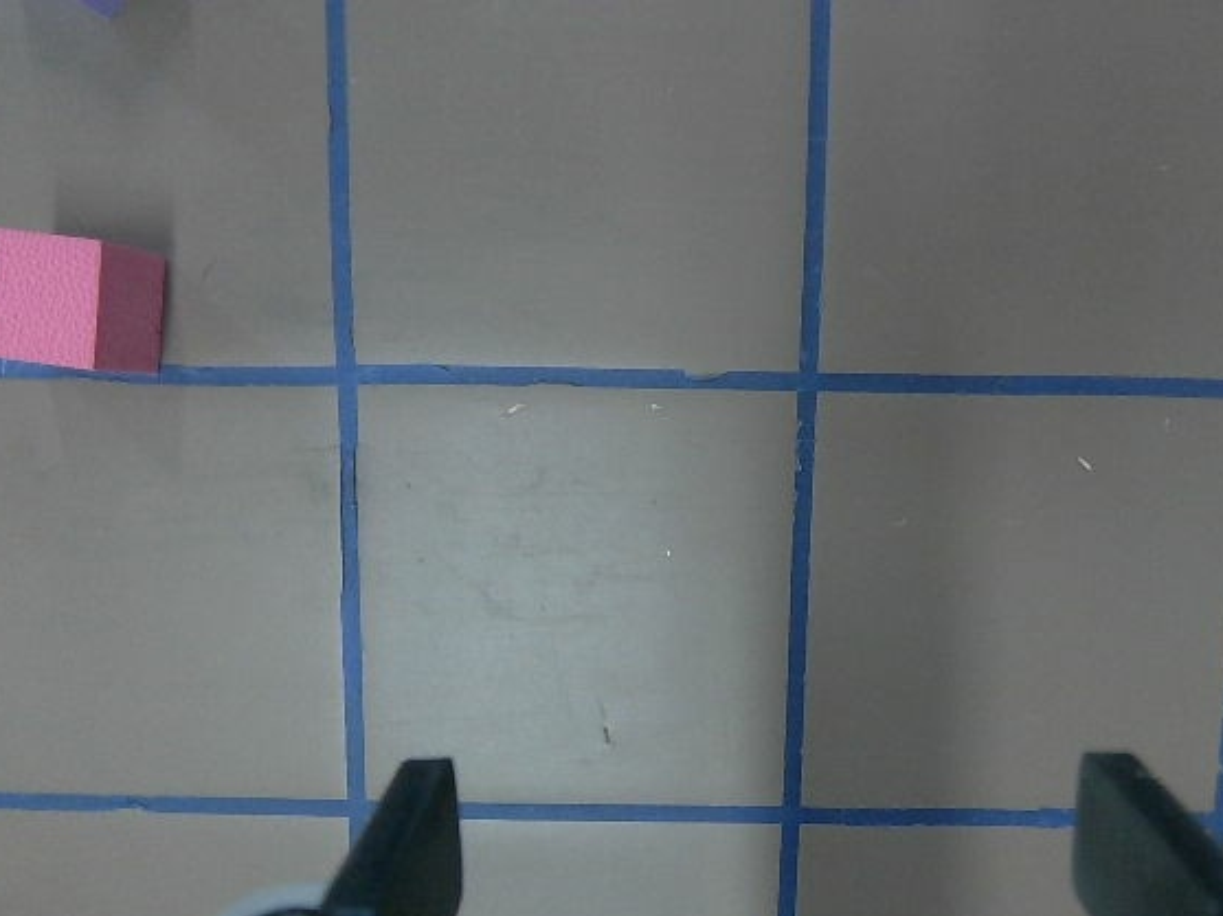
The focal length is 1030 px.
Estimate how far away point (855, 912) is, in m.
0.579
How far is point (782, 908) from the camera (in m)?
0.578
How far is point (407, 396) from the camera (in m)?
0.534
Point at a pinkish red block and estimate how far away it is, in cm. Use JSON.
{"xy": [55, 297], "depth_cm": 46.7}
